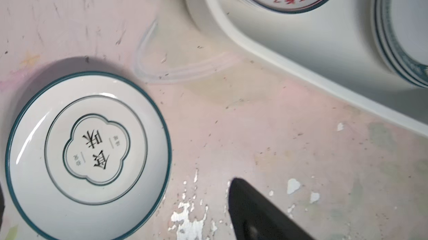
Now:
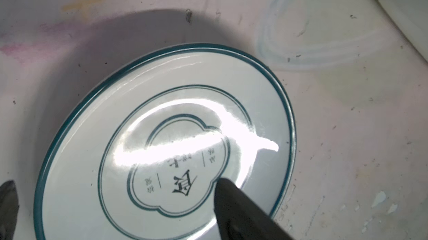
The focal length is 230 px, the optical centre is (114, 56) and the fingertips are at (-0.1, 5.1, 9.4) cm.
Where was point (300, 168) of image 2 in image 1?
[198, 154]
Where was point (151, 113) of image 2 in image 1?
[70, 113]
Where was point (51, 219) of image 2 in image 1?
[18, 184]
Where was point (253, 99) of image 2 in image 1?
[133, 102]
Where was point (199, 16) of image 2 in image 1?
[93, 58]
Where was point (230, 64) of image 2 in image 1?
[110, 81]
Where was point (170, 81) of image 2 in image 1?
[77, 93]
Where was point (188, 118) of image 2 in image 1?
[95, 116]
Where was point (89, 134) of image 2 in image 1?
[35, 125]
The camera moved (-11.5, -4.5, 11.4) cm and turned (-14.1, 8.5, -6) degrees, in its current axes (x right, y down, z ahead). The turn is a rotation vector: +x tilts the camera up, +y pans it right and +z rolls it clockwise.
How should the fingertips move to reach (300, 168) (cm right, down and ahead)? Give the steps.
In image 1: (198, 154)
Lens distortion: small
Without the rotation = (198, 154) rotated by (14.1, -8.5, 6) degrees = (150, 96)
Parallax in x = 150 - 300 = -150 px
Pixels from centre = 150 - 114 = 36 px
Depth = (focal length * move right - pixels from centre * move ahead) / parallax = (230 * (-11.5) - 36 * 11.4) / (-150) = (-2645 - 410.4) / (-150) = -3055.4 / (-150) = 20.4 cm
Right of the camera: about 16.6 cm
Down from the camera: about 9.2 cm
From the fingertips = (right, down, depth) - fingertips = (16.6, 9.2, 20.4) - (-0.1, 5.1, 9.4) = (16.7, 4.1, 11.0) cm
Between the fingers? no
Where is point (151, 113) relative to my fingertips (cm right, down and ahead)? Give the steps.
In image 1: (70, 113)
Lens distortion: small
Without the rotation = (70, 113) rotated by (14.1, -8.5, 6) degrees = (32, 50)
Parallax in x = 32 - 151 = -119 px
Pixels from centre = 32 - 114 = -82 px
Depth = (focal length * move right - pixels from centre * move ahead) / parallax = (230 * (-11.5) - (-82) * 11.4) / (-119) = (-2645 - (-934.8)) / (-119) = -1710.2 / (-119) = 14.4 cm
Right of the camera: about 2.3 cm
Down from the camera: about 3.3 cm
From the fingertips = (right, down, depth) - fingertips = (2.3, 3.3, 14.4) - (-0.1, 5.1, 9.4) = (2.4, -1.8, 5.0) cm
Between the fingers? no
